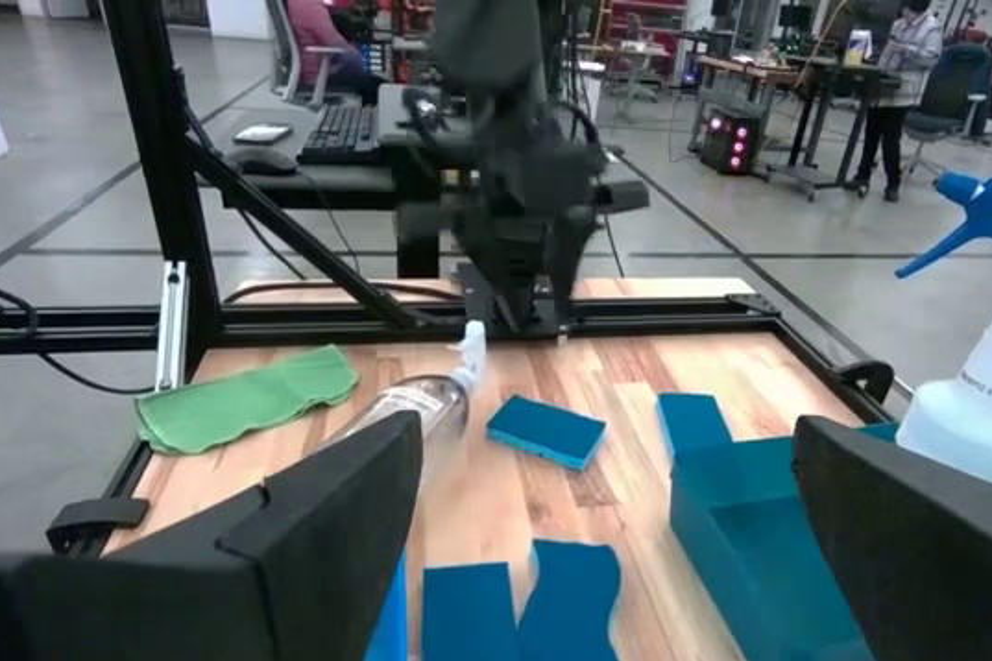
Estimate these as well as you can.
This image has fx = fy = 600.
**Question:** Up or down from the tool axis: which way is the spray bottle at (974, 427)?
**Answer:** down

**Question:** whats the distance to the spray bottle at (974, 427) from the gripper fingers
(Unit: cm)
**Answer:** about 41.3 centimeters

